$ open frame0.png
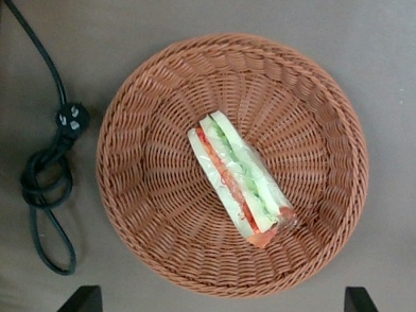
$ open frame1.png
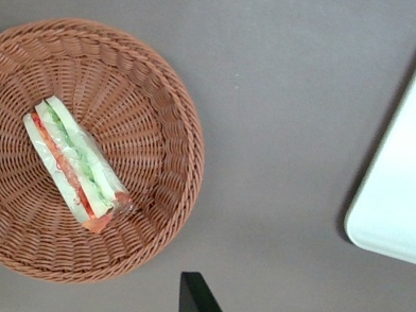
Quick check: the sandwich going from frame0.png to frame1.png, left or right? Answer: Left
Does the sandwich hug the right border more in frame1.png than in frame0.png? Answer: No
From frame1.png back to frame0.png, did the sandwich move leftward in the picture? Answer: No
